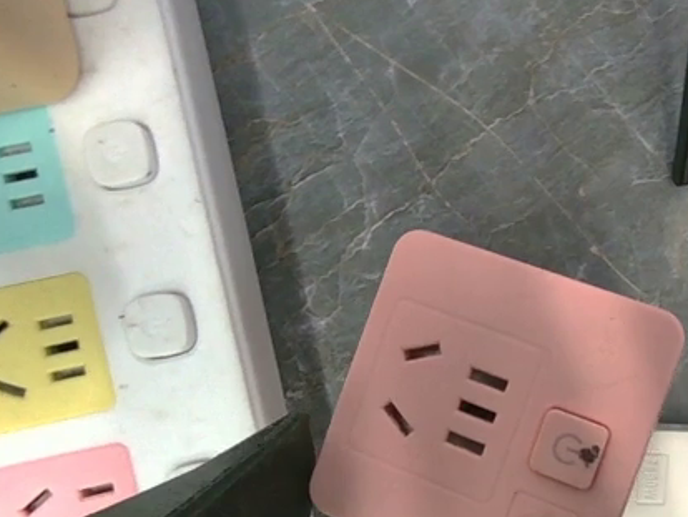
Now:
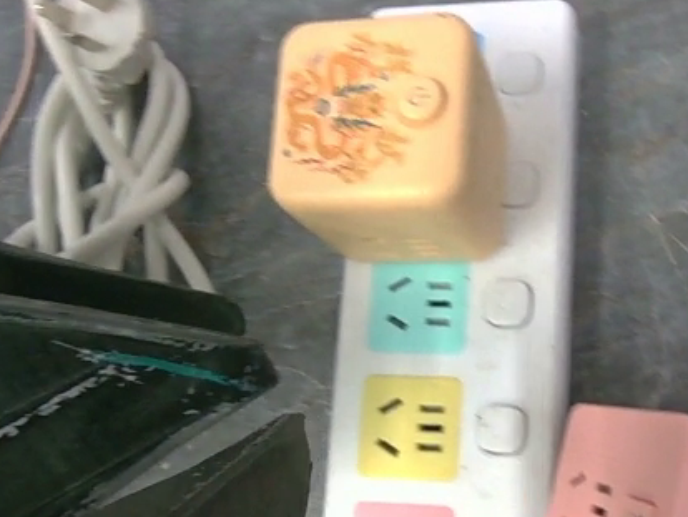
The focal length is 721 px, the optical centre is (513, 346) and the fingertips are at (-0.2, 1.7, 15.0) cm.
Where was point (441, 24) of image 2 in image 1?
out of view
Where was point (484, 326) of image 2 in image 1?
[95, 193]
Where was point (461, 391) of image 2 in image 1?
[87, 289]
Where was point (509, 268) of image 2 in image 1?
[107, 105]
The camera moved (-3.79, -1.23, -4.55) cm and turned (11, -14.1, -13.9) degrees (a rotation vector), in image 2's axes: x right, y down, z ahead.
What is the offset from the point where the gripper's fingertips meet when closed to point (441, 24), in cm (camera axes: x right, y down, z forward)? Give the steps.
Same point in image 1: out of view, so can't triangulate
Depth ~ 19.5 cm
Right of the camera = (x - centre x) * depth / focal length = (441 - 513) * 19.5 / 721 = -1.9 cm
Down from the camera = (y - centre y) * depth / focal length = (24 - 346) * 19.5 / 721 = -8.7 cm
From the fingertips = (right, down, depth) - fingertips = (-1.9, -8.7, 19.5) - (-0.2, 1.7, 15.0) = (-1.7, -10.4, 4.5) cm
Between the fingers? no
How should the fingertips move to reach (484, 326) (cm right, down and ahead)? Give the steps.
Same point in image 1: (95, 193)
Lens distortion: small
Corrected for the turn = (95, 193) rotated by (-11, 14.1, 13.9) degrees = (340, 277)
Parallax in x = 340 - 484 = -144 px
Pixels from centre = 340 - 513 = -173 px
Depth = (focal length * move right - pixels from centre * move ahead) / parallax = (721 * (-3.79) - (-173) * (-4.55)) / (-144) = (-2732.59 - 787.15) / (-144) = -3519.74 / (-144) = 24.4 cm
Right of the camera = (x - centre x) * depth / focal length = (484 - 513) * 24.4 / 721 = -1.0 cm
Down from the camera = (y - centre y) * depth / focal length = (326 - 346) * 24.4 / 721 = -0.7 cm
From the fingertips = (right, down, depth) - fingertips = (-1.0, -0.7, 24.4) - (-0.2, 1.7, 15.0) = (-0.8, -2.4, 9.4) cm
Between the fingers? no
